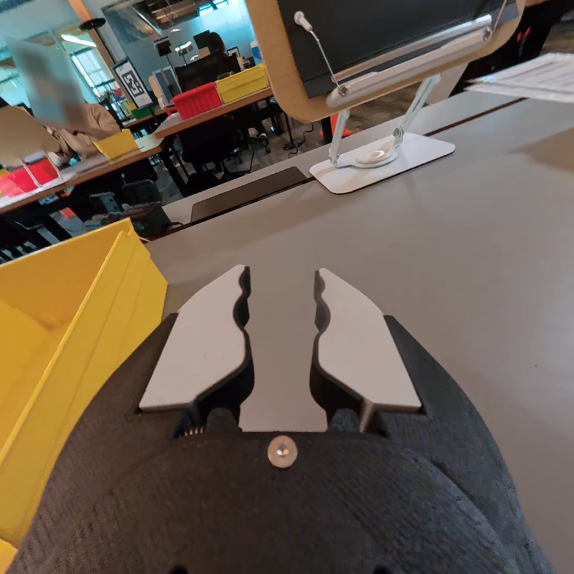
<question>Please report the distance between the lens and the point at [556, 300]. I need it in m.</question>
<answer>Maybe 0.197 m.</answer>
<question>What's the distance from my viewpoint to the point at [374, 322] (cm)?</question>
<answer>Maybe 8.9 cm.</answer>
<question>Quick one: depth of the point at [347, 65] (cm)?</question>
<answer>Its depth is about 29.8 cm.</answer>
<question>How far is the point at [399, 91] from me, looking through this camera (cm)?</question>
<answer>Around 352.6 cm.</answer>
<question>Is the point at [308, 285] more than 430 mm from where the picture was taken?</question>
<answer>No.</answer>
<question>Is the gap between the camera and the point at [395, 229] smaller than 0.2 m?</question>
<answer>No.</answer>
